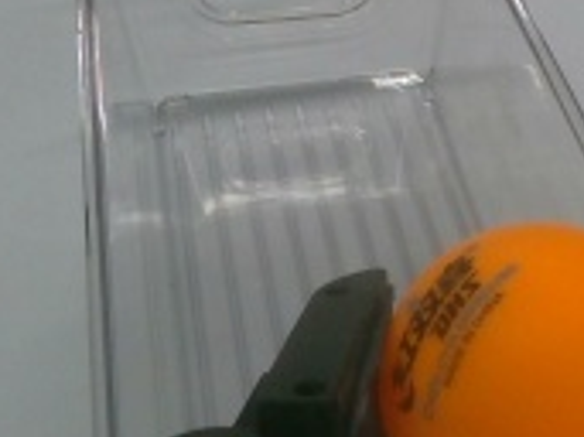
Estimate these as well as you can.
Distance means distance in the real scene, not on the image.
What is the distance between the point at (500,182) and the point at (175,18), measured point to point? around 0.113 meters
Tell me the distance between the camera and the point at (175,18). around 0.248 meters
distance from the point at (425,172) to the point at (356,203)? around 0.025 meters
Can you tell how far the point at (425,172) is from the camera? around 0.240 meters
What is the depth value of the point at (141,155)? around 0.250 meters
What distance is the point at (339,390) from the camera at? around 0.073 meters
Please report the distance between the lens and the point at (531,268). around 0.069 meters
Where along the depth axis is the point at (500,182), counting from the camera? around 0.236 meters
